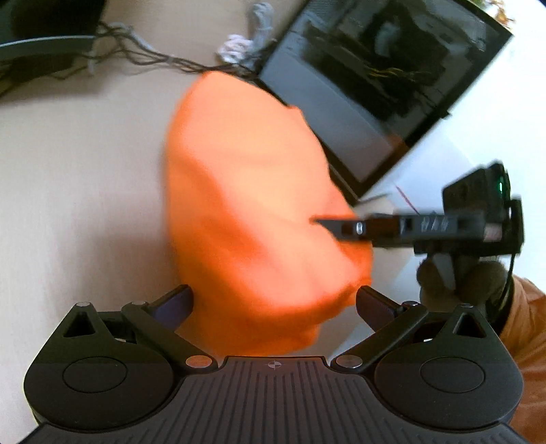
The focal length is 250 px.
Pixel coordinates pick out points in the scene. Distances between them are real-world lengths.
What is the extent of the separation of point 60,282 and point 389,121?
46.5cm

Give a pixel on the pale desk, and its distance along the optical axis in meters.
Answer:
(78, 178), 0.186 meters

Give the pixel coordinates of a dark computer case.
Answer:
(375, 85)

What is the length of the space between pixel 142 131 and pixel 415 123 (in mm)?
386

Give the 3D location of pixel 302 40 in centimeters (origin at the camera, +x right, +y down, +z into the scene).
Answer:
(5.7, -39.6, 42.7)

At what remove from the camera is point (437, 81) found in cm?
28.3

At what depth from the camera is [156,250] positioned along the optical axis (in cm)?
19.8

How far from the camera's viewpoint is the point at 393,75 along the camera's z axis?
0.340 meters

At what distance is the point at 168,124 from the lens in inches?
11.90

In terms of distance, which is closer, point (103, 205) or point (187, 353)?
point (187, 353)

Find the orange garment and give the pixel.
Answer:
(253, 212)

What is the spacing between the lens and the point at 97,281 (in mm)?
153

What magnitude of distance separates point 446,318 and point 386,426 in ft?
0.197

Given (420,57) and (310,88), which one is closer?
(420,57)

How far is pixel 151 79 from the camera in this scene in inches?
13.60

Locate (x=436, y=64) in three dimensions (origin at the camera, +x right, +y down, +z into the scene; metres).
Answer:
(0.251, -0.257, 0.277)

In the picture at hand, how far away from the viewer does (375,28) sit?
328mm

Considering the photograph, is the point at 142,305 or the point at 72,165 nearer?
the point at 142,305

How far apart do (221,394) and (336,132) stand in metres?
0.462

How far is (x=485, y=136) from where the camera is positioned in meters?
0.371
